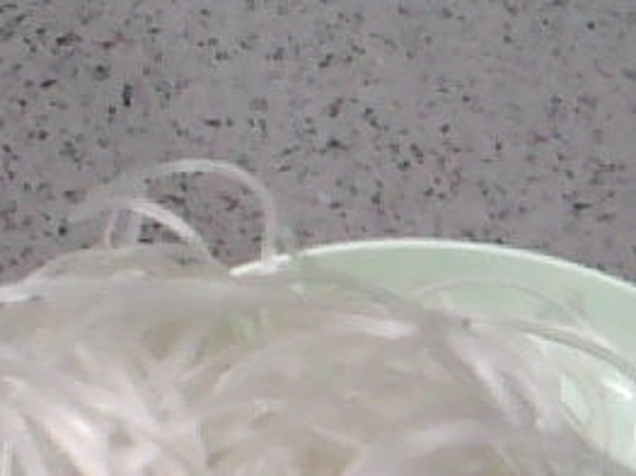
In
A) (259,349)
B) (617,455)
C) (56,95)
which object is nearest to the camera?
(259,349)

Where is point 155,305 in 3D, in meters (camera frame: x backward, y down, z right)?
(-0.127, 0.007, -0.017)

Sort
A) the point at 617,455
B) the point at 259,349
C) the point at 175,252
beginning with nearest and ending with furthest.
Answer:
1. the point at 259,349
2. the point at 617,455
3. the point at 175,252

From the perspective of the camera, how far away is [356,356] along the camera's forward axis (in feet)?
0.413

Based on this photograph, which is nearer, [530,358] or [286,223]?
[530,358]

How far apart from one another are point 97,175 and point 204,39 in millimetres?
46

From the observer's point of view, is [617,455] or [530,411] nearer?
[530,411]

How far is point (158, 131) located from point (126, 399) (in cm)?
17.0

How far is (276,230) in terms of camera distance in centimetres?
26.4

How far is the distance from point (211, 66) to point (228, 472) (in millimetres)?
189

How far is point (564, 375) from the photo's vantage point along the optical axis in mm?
238

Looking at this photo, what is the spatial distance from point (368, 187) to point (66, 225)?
0.069 metres

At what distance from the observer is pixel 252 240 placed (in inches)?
10.43

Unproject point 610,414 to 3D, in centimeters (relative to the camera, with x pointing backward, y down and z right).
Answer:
(-23.5, 3.5, 5.8)

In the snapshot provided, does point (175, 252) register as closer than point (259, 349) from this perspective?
No

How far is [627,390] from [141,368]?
0.142 metres

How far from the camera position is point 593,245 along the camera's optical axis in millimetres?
265

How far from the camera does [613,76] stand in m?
0.291

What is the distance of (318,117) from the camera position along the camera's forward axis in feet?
0.929

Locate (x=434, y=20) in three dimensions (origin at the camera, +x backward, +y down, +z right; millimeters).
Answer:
(-299, -53, 28)

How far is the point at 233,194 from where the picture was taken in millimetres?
271

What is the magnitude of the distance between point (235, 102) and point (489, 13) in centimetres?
6.8

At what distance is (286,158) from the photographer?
0.277m
